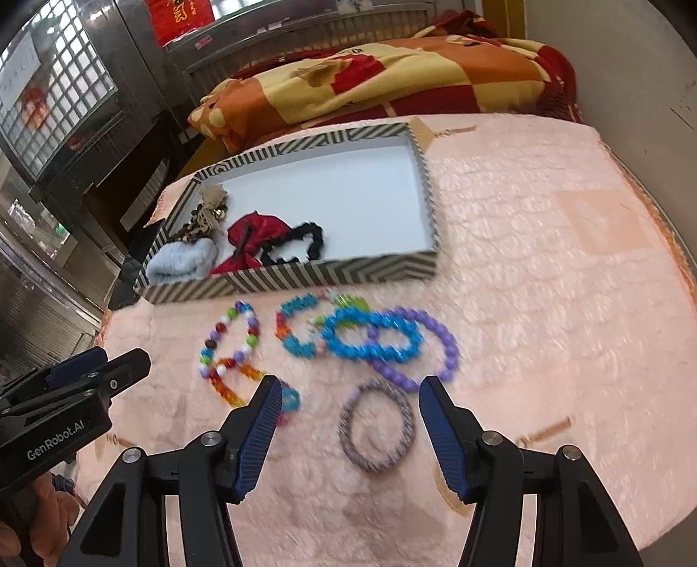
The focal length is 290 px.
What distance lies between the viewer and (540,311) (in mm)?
193

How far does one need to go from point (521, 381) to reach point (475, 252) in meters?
0.118

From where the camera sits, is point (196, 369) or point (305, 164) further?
point (305, 164)

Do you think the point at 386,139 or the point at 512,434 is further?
the point at 386,139

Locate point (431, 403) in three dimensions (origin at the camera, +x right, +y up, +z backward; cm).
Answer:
(3.2, -4.5, -10.0)

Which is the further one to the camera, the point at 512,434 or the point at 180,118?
the point at 180,118

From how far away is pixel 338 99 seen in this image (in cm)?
36.2

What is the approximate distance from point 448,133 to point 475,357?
0.310 m

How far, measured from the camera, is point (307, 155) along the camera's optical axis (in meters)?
0.370

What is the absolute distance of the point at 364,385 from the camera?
7.48 inches

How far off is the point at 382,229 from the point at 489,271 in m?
0.106

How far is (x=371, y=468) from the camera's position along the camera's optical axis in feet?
0.508

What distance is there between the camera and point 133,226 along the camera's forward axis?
471mm

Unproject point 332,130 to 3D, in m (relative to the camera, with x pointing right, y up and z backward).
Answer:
(-0.021, 0.219, -0.367)

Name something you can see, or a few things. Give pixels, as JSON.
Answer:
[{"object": "grey-purple braided bracelet", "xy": [376, 428]}]

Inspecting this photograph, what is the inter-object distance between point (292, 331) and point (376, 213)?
0.467ft

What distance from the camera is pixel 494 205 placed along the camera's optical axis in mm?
263

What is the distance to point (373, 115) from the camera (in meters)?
0.384
